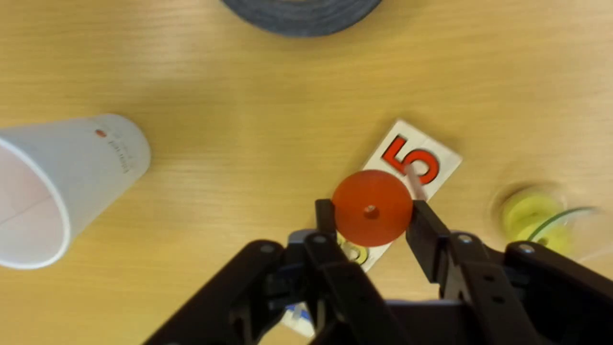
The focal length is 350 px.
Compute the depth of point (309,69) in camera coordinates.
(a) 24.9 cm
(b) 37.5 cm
a
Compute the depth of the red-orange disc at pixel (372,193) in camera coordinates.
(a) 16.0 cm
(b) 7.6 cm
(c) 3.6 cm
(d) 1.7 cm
a
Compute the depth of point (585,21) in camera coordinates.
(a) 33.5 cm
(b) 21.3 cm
b
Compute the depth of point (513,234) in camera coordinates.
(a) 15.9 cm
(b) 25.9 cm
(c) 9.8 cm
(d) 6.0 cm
b
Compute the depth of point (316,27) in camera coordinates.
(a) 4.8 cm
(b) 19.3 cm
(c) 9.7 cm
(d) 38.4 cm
b
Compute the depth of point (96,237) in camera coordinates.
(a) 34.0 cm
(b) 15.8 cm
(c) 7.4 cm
a
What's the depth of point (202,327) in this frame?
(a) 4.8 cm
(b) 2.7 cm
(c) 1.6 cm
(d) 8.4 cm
d
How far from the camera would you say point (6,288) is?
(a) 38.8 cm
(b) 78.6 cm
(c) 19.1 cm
a
